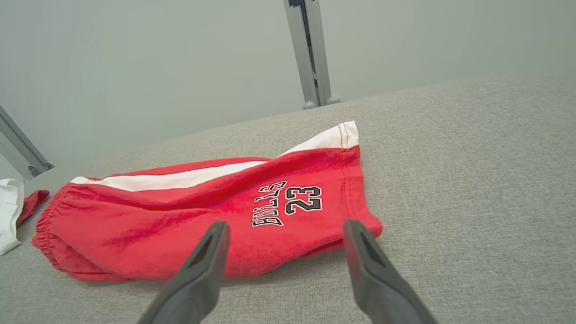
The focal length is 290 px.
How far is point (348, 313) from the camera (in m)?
0.192
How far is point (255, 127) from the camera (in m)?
0.450
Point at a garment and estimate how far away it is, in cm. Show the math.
Location: (123, 223)
Edge pixels: (42, 251), (362, 186)
Size in the image = √((362 − 42)² + (251 − 186)²) = 327 px
Real size ≈ 30.2 cm
Distance = focal length × real size / size in the image = 290 × 30.2 / 327 = 26.8 cm
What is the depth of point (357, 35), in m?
0.692
